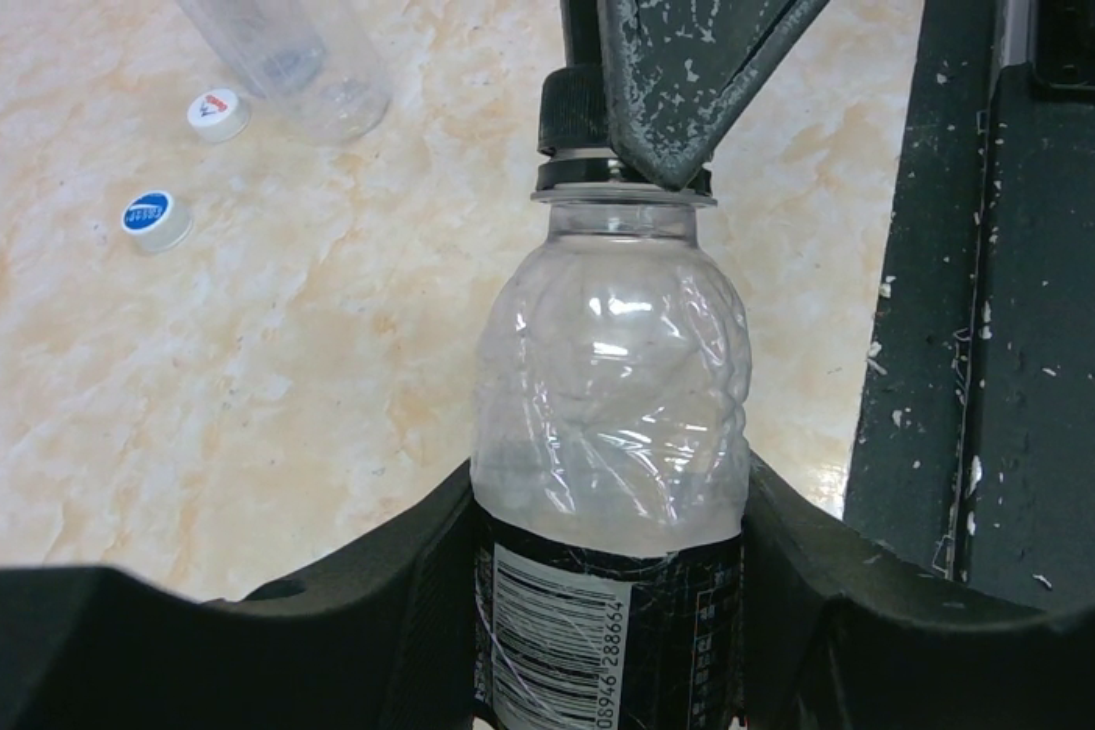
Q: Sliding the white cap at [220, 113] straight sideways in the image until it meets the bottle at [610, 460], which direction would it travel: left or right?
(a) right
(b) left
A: a
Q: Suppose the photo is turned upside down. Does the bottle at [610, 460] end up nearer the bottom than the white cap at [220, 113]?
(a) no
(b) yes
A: a
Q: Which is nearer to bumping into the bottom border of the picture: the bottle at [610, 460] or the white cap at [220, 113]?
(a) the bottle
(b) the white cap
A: a
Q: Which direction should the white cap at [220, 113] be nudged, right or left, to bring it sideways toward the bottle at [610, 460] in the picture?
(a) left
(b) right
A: b
